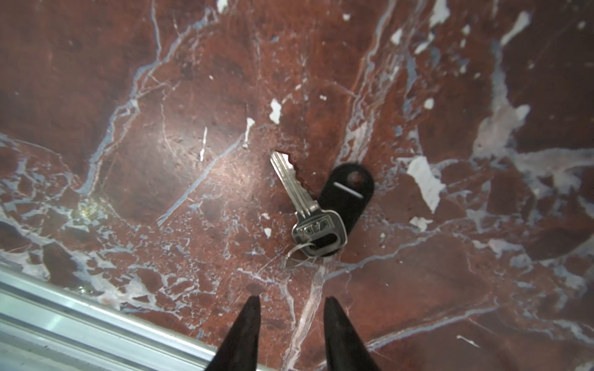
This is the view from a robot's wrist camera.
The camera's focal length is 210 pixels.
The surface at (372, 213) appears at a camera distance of 4.0 in.
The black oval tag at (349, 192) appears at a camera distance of 3.8 in.
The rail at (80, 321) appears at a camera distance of 5.5 in.
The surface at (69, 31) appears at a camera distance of 3.3 in.
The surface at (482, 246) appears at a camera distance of 4.1 in.
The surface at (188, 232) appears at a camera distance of 4.4 in.
